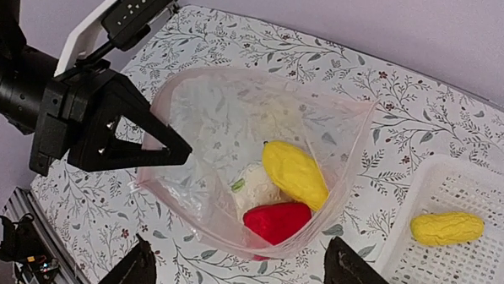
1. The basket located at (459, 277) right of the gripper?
yes
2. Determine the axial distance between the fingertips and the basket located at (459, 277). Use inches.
Approx. 3.4in.
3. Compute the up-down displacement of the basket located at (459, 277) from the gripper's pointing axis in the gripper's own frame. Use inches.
Just 10.4in down.
